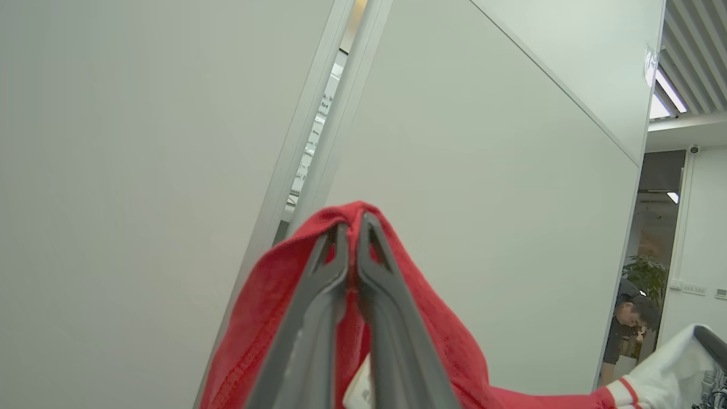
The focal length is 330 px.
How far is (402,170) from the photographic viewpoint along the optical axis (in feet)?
1.721

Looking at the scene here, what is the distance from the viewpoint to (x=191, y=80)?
0.377 m

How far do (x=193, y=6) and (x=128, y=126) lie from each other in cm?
16.3

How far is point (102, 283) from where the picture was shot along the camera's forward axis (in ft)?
1.086

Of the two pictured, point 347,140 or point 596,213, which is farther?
point 596,213

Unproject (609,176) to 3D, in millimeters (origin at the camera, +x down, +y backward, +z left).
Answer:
(-69, -843, -604)

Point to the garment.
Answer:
(450, 353)

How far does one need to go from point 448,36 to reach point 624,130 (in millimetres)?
627

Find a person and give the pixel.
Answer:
(625, 331)

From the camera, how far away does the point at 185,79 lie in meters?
0.374

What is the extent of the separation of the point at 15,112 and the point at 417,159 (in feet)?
1.633

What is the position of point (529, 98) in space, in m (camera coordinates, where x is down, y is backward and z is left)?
(-0.212, -0.679, -0.330)

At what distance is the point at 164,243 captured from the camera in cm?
36.4

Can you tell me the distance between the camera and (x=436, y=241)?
561 millimetres

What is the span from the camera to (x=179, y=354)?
1.213 feet

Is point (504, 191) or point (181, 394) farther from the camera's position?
point (504, 191)

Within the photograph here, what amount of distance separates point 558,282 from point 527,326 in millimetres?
131

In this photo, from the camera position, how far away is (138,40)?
0.348 metres

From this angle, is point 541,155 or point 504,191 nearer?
point 504,191
